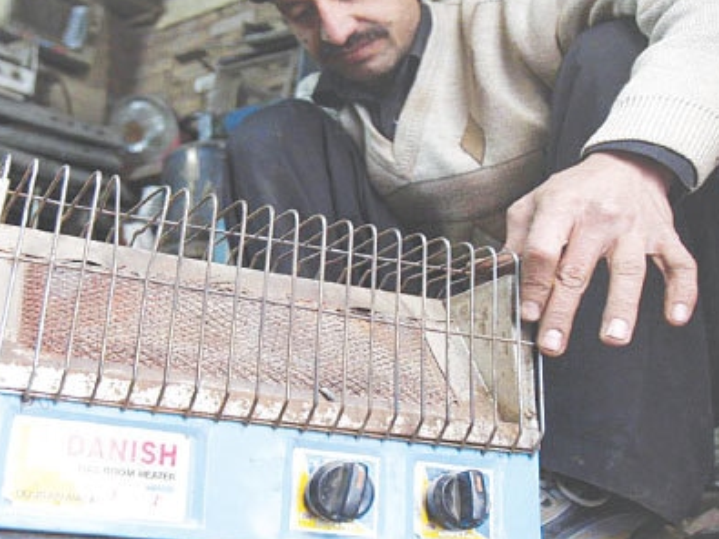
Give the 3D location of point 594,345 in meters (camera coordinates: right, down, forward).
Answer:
(0.31, 0.10, 1.18)

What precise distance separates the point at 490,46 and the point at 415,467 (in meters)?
1.10

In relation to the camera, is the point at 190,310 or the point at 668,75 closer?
the point at 190,310

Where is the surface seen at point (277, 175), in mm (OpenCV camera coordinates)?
(-170, -195, 1858)

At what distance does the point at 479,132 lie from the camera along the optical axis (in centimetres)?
177

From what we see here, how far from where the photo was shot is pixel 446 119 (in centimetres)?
181

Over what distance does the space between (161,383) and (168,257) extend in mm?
173

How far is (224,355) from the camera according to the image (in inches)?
36.3

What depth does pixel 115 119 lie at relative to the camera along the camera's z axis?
5.31 meters

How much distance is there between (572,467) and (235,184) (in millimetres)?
1050

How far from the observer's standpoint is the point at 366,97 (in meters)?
1.98

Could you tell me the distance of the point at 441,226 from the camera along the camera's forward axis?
1860 millimetres

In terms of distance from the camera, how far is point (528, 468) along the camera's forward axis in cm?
95

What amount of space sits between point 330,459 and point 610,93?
75cm

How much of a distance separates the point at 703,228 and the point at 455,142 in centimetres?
55

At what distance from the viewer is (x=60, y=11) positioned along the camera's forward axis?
5499 millimetres

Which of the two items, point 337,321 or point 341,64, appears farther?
point 341,64

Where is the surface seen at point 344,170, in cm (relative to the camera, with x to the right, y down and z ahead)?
(-3, -21, 191)

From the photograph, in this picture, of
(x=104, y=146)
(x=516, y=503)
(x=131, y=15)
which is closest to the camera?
(x=516, y=503)

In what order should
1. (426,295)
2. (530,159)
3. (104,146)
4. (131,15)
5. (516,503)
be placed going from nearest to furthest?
(516,503) < (426,295) < (530,159) < (104,146) < (131,15)

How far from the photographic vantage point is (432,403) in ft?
3.13

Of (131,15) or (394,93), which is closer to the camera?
(394,93)

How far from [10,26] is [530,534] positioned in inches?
198
